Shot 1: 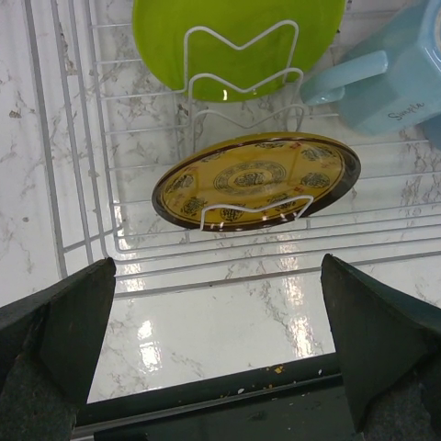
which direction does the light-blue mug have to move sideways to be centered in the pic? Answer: Left.
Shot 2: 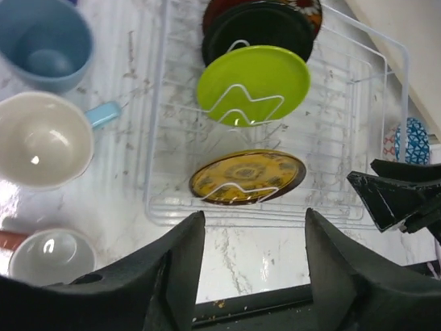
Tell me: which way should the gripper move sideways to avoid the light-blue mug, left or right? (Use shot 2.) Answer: Right.
